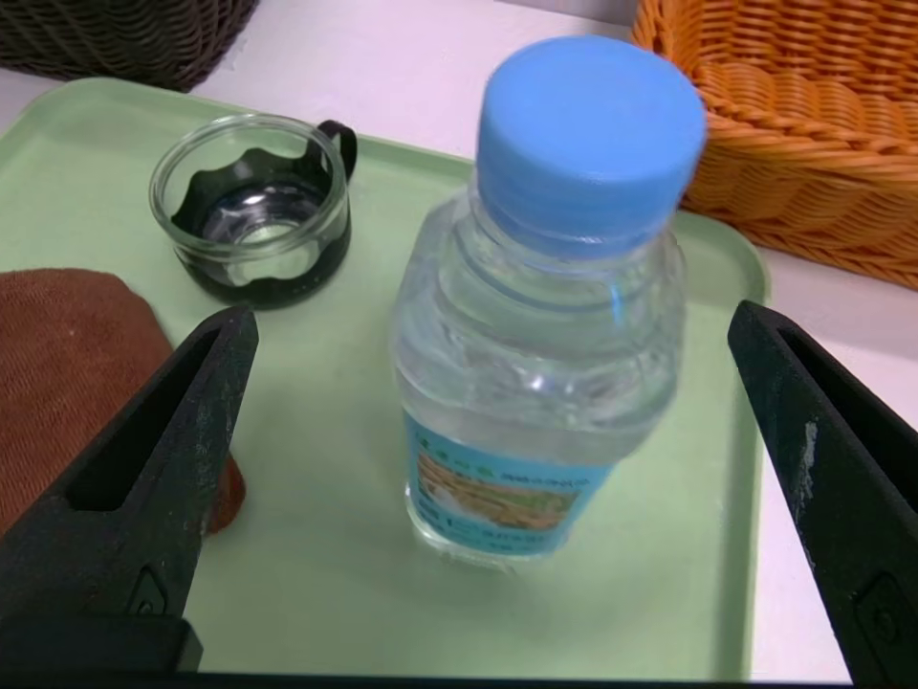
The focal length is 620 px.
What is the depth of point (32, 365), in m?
0.191
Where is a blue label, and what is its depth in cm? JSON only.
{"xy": [502, 503], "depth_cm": 15.6}
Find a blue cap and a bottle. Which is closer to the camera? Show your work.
Blue cap: pixel (591, 121), depth ≈ 8.5 cm
Bottle: pixel (535, 336), depth ≈ 11.0 cm
Comparison: 8.5 < 11.0
Closer to the camera: blue cap
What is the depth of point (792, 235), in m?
0.285
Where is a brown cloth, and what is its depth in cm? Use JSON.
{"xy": [22, 352], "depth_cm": 19.4}
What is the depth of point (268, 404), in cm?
25.3
